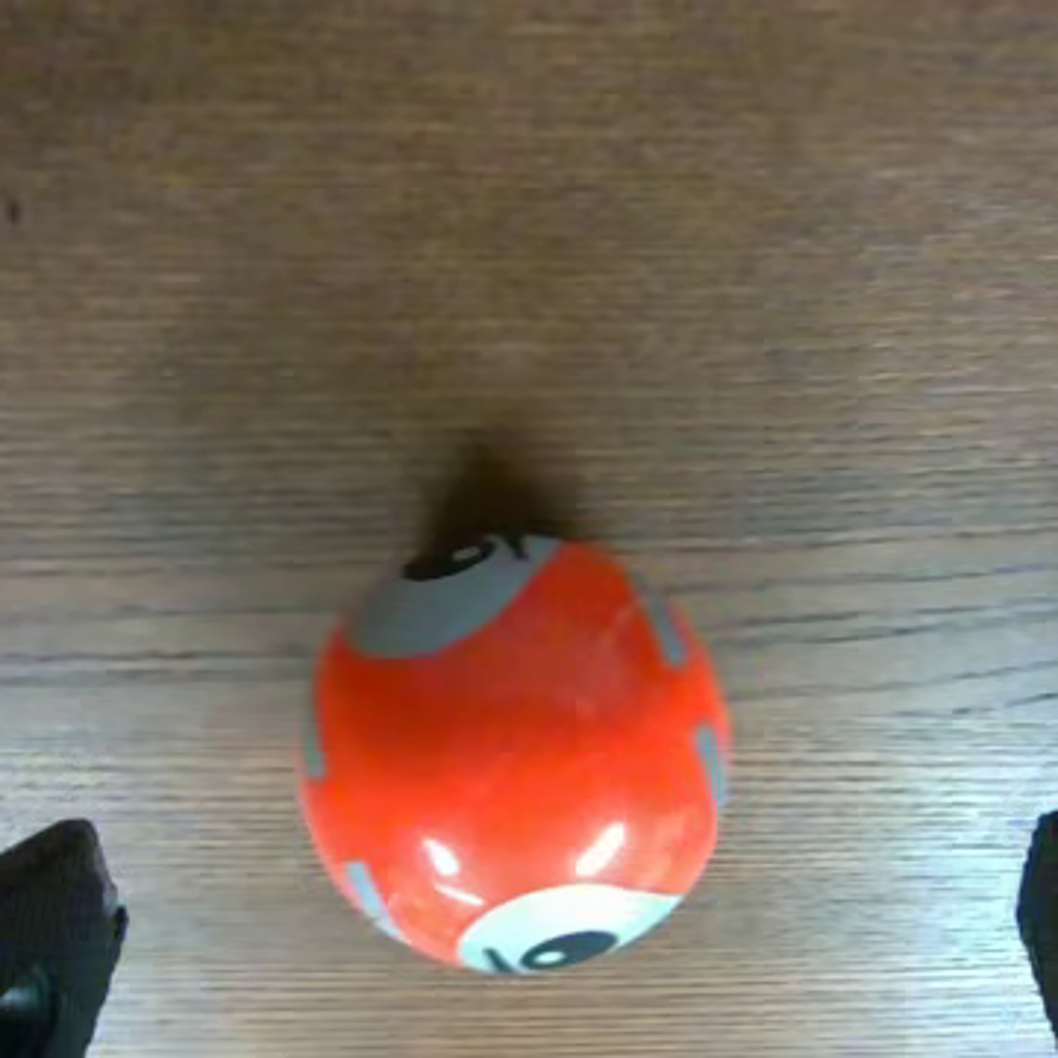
Q1. Find the true width of the orange ball. Use mm. Just the number.
A1. 54

